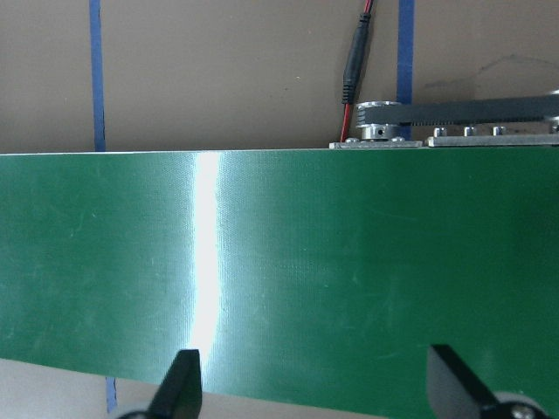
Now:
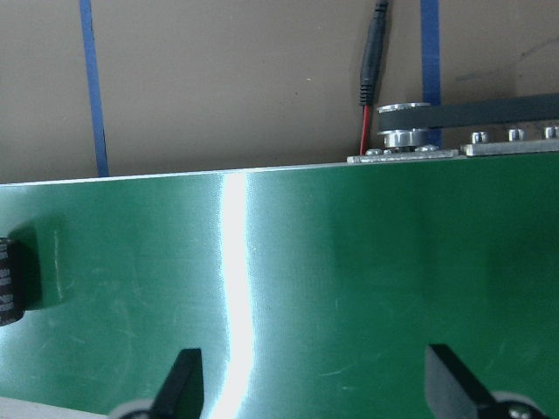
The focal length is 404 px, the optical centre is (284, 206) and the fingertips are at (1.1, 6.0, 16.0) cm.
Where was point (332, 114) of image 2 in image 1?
[317, 110]
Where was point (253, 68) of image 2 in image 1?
[248, 64]
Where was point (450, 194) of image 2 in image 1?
[413, 178]
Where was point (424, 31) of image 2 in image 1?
[401, 42]
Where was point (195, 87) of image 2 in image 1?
[193, 78]
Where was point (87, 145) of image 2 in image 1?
[86, 124]
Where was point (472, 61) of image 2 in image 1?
[439, 71]
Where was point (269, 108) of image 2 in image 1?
[261, 101]
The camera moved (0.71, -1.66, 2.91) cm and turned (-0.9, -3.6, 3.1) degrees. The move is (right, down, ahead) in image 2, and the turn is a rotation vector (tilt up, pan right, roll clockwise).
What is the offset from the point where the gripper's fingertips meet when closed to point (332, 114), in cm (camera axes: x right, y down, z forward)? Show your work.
Match in image 1: (317, 110)
Lens distortion: small
Corrected for the turn = (317, 110) rotated by (0.9, 3.6, -3.1) degrees = (337, 100)
Disparity in y = 100 - 114 = -14 px
Pixels from centre = 100 - 206 = -106 px
Depth = (focal length * move down - pixels from centre * move ahead) / disparity = (404 * (-1.66) - (-106) * 2.91) / (-14) = (-670.64 - (-308.46)) / (-14) = -362.18 / (-14) = 25.9 cm
Right of the camera = (x - centre x) * depth / focal length = (332 - 284) * 25.9 / 404 = 3.1 cm
Down from the camera = (y - centre y) * depth / focal length = (114 - 206) * 25.9 / 404 = -5.9 cm
Offset = (right, down, depth) - fingertips = (3.1, -5.9, 25.9) - (1.1, 6.0, 16.0) = (2.0, -11.9, 9.9) cm
Would closing now pinch that exact spot? no
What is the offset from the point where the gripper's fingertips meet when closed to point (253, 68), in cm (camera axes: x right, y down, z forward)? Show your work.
Match in image 1: (248, 64)
Lens distortion: small
Corrected for the turn = (248, 64) rotated by (0.9, 3.6, -3.1) degrees = (266, 59)
Disparity in x = 266 - 253 = 13 px
Pixels from centre = 266 - 284 = -18 px
Depth = (focal length * move right - pixels from centre * move ahead) / disparity = (404 * 0.71 - (-18) * 2.91) / 13 = (286.84 - (-52.38)) / 13 = 339.22 / 13 = 26.1 cm
Right of the camera = (x - centre x) * depth / focal length = (253 - 284) * 26.1 / 404 = -2.0 cm
Down from the camera = (y - centre y) * depth / focal length = (68 - 206) * 26.1 / 404 = -8.9 cm
Offset = (right, down, depth) - fingertips = (-2.0, -8.9, 26.1) - (1.1, 6.0, 16.0) = (-3.1, -14.9, 10.1) cm
Would closing now pinch that exact spot? no
